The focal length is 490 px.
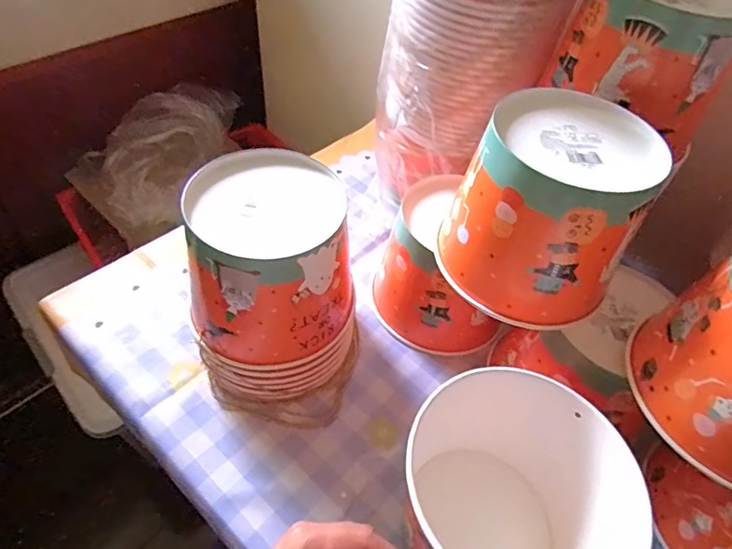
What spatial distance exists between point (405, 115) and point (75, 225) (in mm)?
816

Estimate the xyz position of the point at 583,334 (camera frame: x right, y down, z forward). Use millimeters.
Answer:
(189, 52, 426)

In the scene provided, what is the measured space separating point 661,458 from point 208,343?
44.2cm

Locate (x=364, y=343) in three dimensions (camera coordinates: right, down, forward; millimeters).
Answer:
(-2, 78, 551)

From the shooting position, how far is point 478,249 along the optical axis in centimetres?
39.9

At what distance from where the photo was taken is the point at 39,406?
1.215m

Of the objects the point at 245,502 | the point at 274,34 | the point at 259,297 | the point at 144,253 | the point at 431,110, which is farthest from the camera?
the point at 274,34

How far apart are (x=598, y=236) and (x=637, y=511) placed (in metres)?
0.189

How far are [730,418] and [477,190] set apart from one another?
228mm

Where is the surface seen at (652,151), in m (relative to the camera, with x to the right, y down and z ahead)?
(0.216, -0.093, 0.372)

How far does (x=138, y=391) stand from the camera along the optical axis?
1.605ft

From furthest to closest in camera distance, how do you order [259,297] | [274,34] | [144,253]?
1. [274,34]
2. [144,253]
3. [259,297]

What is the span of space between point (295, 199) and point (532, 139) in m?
0.196

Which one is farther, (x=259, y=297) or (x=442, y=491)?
(x=442, y=491)

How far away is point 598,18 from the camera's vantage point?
0.418m

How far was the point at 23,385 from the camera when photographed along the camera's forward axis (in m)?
1.189

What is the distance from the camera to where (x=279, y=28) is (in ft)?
3.605

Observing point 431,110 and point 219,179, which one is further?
point 431,110

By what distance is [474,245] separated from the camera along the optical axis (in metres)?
0.402

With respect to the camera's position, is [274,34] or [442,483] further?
[274,34]

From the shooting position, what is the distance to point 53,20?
99.5 centimetres

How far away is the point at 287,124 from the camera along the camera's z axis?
125.4 cm

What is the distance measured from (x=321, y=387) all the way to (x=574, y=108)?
1.153 ft
